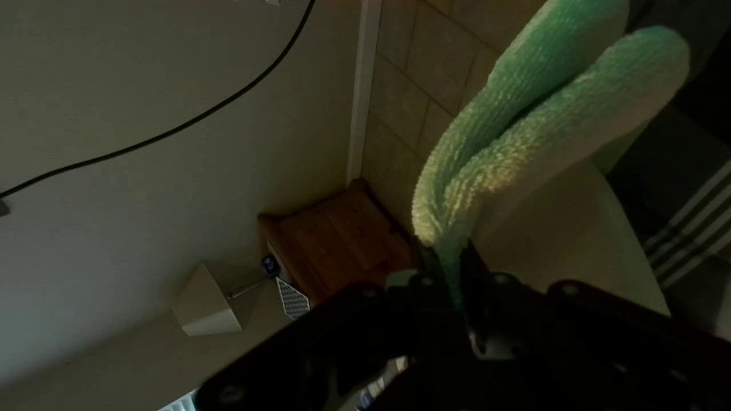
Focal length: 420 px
Camera-to-spot at (172, 301) range? Answer: ~2.4 m
Camera-to-spot at (171, 265) range? Answer: ~2.2 m
Camera-to-spot at (236, 53) range? Answer: ~1.6 m
Camera-to-spot at (701, 42) range? Answer: ~0.3 m
Camera-to-spot at (353, 48) range? Answer: ~1.9 m
Camera-to-spot at (106, 338) range? Answer: ~2.3 m
